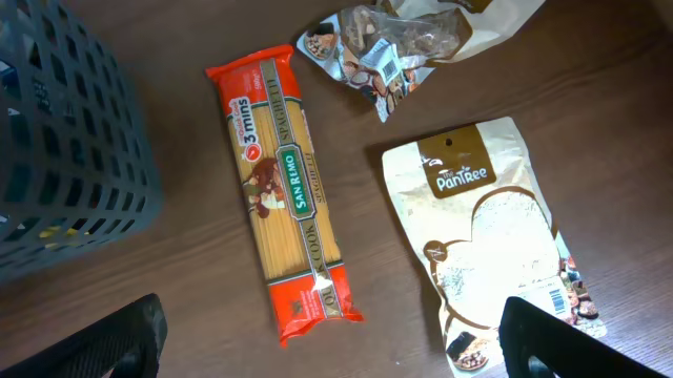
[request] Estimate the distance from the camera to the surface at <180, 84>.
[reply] In camera coordinates, the surface at <180, 84> has a depth of 414 millimetres.
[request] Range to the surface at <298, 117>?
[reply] The surface at <298, 117> is at a depth of 369 millimetres.
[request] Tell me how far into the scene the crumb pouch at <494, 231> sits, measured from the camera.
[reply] From where the picture was taken, the crumb pouch at <494, 231> is about 342 millimetres away.
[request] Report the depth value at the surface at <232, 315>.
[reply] The distance between the lens and the surface at <232, 315> is 363 millimetres.
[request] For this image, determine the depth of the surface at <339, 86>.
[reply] The estimated depth of the surface at <339, 86> from the camera is 397 millimetres.
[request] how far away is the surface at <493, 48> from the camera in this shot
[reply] The surface at <493, 48> is at a depth of 389 millimetres.
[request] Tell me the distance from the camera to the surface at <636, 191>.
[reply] The surface at <636, 191> appears at a camera distance of 351 millimetres.
